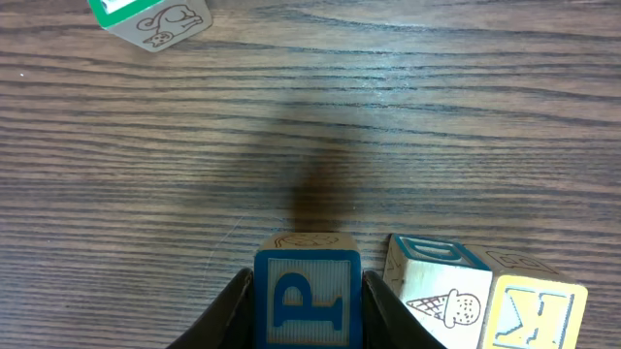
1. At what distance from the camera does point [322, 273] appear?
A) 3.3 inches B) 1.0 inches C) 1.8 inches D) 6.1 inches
A
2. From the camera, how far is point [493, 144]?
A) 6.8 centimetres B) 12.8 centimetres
B
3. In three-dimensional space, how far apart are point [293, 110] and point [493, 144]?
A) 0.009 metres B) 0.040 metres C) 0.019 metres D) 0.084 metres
D
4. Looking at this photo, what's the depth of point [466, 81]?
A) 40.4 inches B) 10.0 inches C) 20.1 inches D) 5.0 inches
D
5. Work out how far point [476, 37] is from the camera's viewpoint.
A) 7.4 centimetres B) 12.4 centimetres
B
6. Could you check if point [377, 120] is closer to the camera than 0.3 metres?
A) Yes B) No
A
